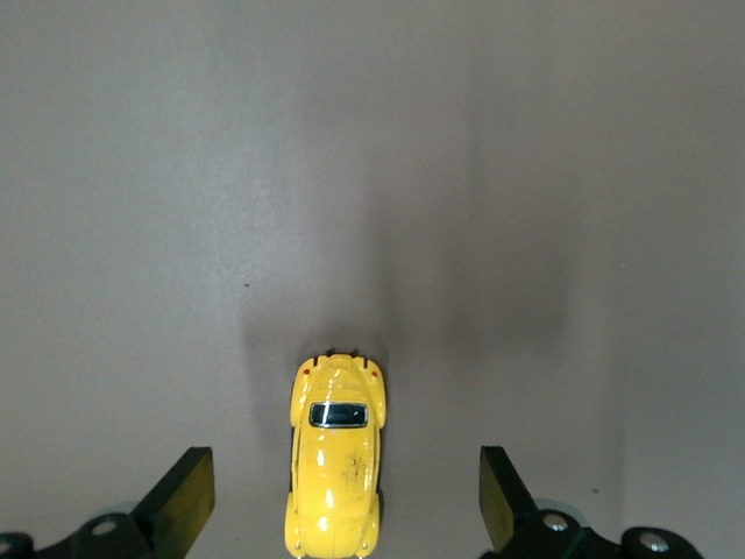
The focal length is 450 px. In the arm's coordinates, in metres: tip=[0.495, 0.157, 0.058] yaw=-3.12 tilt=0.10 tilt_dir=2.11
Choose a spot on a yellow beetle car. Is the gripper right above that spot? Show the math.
Yellow beetle car: at (338, 407)
Where the gripper would land: (348, 417)
Offset right in the image ≈ -0.004 m
Offset up in the image ≈ 0.004 m
Image right, in the arm's axes = (cos(yaw), sin(yaw)) = (cos(-3.12), sin(-3.12)) = (-1.000, -0.022)
Image up, in the arm's axes = (-sin(yaw), cos(yaw)) = (0.022, -1.000)
Move = offset right · image right + offset up · image up = -0.004 · (-1.000, -0.022) + 0.004 · (0.022, -1.000) = (0.004, -0.004) m
New position = tip + move = (0.495, 0.157) + (0.004, -0.004) = (0.499, 0.153) m
Distance to move = √(0.004² + (-0.004)²) = 0.006 m
Lined up (within 0.02 m)? 0.006 < 0.02, so yes
